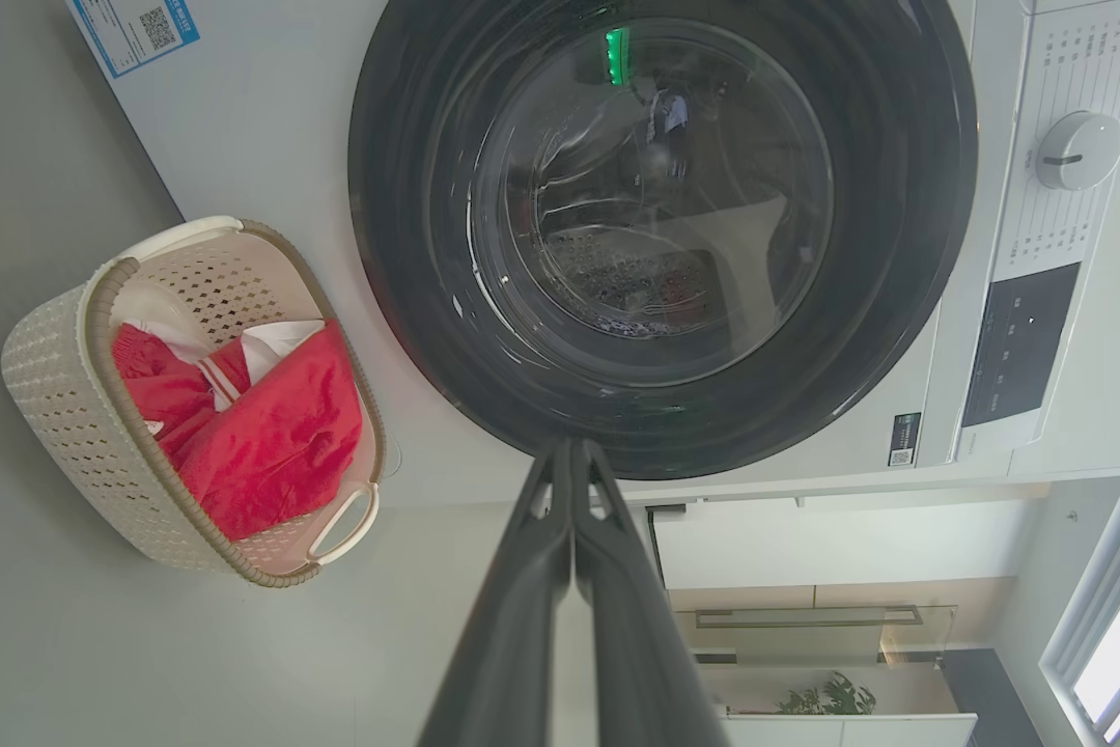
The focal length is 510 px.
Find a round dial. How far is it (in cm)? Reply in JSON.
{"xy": [1076, 151], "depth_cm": 32.1}
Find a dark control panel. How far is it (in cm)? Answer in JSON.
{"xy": [1023, 341], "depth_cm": 41.4}
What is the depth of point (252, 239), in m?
0.408
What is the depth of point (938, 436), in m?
0.467
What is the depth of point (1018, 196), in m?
0.351
